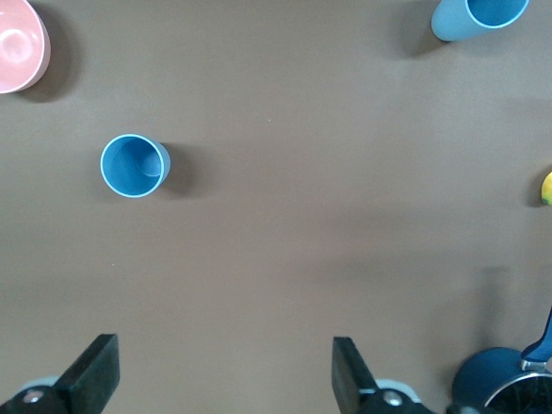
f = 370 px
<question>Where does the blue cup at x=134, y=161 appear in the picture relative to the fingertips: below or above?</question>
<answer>above</answer>
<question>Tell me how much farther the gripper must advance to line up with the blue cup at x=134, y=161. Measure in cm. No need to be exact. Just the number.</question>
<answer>39</answer>
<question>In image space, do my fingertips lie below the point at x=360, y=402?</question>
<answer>no</answer>
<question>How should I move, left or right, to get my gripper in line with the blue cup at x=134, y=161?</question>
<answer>left</answer>
